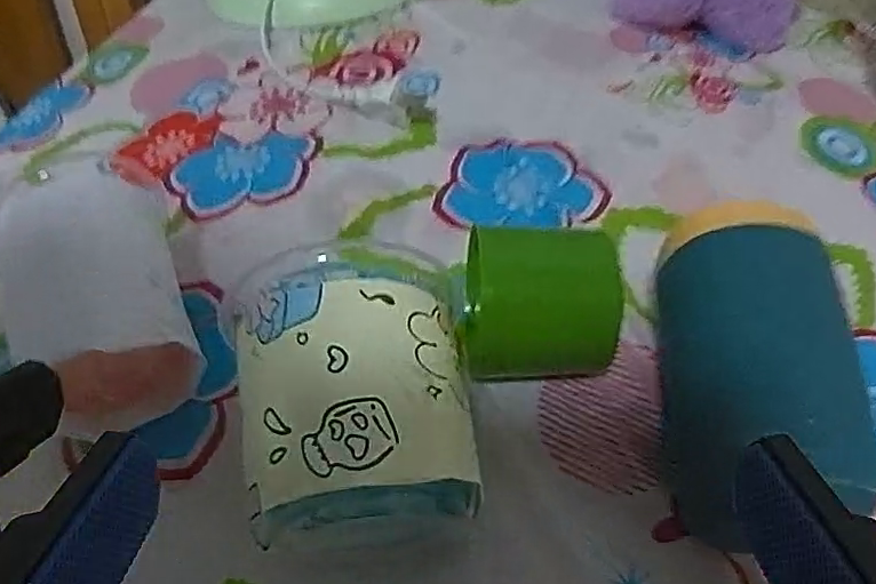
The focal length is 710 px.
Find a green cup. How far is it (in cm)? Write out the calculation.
Position in the image: (541, 294)
Endpoints: (466, 303), (624, 306)
Size in pixels = √((624 − 466)² + (306 − 303)²) = 158 px
Actual size ≈ 5.0 cm
Depth = focal length × actual size / size in pixels = 710 × 5.0 / 158 = 22.5 cm
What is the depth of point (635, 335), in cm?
25.8
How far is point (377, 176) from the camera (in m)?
0.329
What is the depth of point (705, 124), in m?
0.357
